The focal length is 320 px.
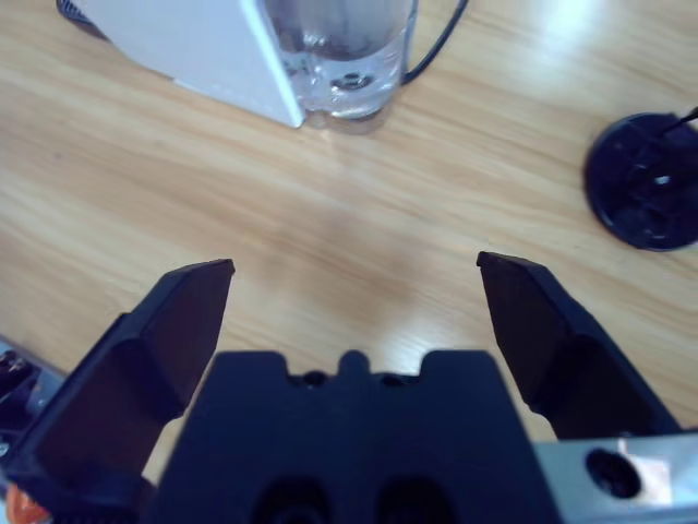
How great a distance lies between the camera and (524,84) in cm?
26.5

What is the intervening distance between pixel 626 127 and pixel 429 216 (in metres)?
0.167

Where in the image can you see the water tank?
(339, 56)

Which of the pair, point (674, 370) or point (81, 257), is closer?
point (674, 370)

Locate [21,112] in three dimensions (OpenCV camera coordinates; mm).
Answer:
(-324, -158, 297)

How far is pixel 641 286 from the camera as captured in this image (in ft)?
0.812

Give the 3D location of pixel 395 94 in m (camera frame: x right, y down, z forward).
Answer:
(0.030, -0.143, 0.255)

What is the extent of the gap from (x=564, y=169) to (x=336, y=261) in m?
0.197

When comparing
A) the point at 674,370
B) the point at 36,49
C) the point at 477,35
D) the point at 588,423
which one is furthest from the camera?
the point at 36,49

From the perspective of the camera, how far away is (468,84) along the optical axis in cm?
26.8

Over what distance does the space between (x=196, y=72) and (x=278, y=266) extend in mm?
163

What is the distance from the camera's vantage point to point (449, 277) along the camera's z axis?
0.258 metres

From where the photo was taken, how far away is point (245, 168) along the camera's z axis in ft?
0.906

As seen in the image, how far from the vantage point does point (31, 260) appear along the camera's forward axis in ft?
0.930

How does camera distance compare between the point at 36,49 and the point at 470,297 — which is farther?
the point at 36,49

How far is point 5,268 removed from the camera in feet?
0.934

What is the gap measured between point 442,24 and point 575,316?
0.980 feet

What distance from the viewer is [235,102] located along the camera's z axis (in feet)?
0.895
